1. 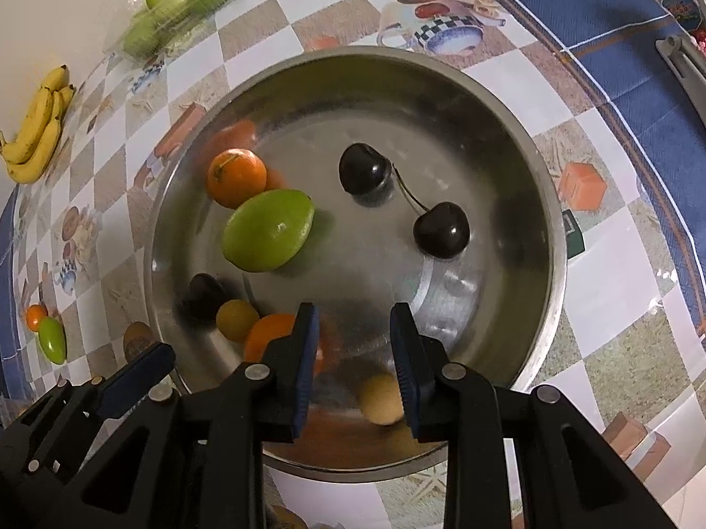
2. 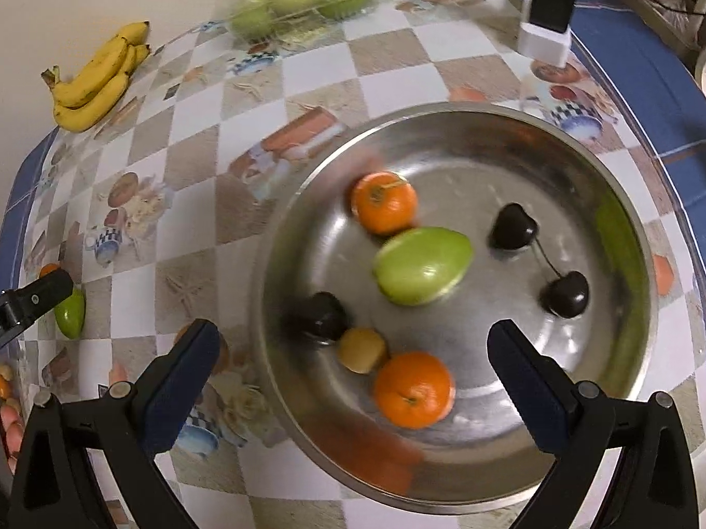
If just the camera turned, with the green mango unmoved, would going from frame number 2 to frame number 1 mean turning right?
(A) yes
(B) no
A
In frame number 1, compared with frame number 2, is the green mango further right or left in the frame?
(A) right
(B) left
B
